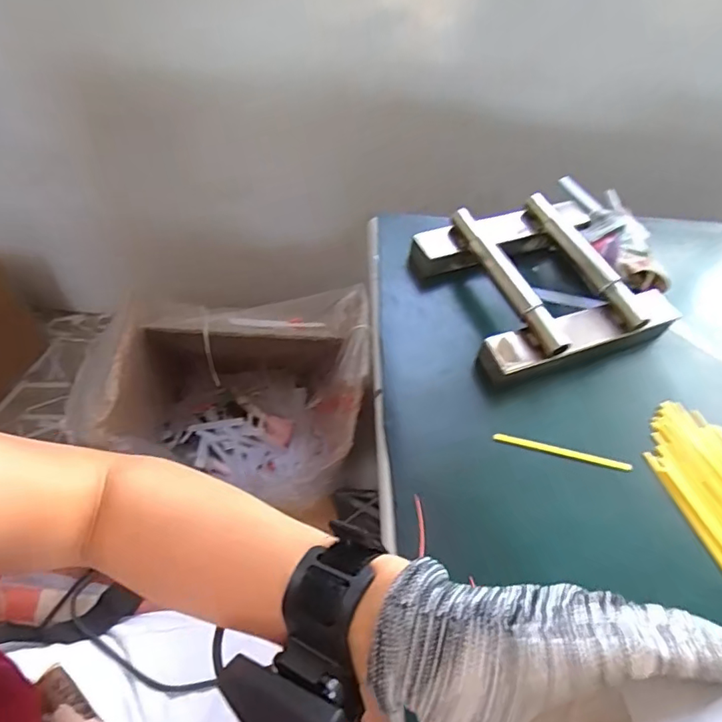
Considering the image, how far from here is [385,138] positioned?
1073 mm

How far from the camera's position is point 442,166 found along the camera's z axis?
1.116 m

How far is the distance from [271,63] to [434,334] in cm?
78.2

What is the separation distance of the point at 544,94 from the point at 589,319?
2.049ft

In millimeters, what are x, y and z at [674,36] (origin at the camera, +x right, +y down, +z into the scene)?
(504, -521, 835)

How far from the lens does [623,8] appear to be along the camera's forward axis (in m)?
0.811

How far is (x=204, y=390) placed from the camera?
105.4 cm

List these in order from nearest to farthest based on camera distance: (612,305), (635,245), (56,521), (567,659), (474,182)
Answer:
(567,659) < (56,521) < (612,305) < (635,245) < (474,182)

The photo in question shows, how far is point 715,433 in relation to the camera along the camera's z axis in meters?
0.441

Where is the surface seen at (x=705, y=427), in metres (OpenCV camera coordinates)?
(0.294, 0.057, 0.444)

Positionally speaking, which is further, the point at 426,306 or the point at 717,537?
the point at 426,306

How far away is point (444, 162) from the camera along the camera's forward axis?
1106mm

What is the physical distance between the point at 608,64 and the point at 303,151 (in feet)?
1.980

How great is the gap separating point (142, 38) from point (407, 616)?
1.026 m

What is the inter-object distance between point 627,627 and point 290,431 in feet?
2.751

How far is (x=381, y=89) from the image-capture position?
0.954 metres

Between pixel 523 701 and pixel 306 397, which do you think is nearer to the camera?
pixel 523 701

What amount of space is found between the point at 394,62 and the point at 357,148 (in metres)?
0.224

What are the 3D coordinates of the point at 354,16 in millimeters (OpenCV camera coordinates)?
(-10, -528, 798)

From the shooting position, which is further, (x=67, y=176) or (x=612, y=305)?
(x=67, y=176)

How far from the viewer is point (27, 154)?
110.2 cm

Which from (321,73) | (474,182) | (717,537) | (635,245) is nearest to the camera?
(717,537)

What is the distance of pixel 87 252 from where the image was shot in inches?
52.42
